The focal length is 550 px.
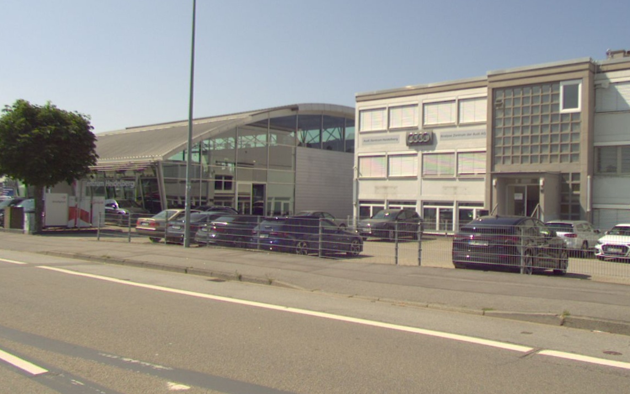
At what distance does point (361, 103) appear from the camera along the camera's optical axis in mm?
36817

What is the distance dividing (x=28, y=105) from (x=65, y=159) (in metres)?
3.74

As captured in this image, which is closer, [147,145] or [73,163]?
[73,163]

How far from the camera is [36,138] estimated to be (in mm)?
28170

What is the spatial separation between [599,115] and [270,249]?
1877cm

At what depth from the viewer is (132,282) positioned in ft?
40.1

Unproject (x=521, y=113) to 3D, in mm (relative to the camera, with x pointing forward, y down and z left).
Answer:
(28286, -4258, -10877)

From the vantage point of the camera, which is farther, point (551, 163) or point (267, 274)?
point (551, 163)

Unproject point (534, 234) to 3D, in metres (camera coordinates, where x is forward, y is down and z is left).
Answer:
(10.96, 0.73, -4.47)

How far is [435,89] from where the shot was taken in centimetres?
3292

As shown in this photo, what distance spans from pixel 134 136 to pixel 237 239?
34624 millimetres

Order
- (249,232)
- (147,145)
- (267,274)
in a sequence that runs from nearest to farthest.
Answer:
(267,274) → (249,232) → (147,145)

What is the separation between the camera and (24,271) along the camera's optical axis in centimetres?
1384

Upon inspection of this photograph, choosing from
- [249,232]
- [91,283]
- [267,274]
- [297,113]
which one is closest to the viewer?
[91,283]

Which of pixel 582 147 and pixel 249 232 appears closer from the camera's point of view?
pixel 249 232

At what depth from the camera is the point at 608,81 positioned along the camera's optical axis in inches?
1033

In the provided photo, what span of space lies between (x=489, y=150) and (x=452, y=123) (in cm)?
353

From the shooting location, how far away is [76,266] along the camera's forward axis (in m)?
15.6

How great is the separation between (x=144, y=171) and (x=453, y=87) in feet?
62.9

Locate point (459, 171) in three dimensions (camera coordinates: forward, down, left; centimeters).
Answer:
(3175, -144, -848)

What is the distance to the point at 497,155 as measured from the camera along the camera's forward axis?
2972 centimetres

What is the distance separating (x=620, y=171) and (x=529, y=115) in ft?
16.9

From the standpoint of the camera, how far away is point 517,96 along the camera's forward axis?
3131cm
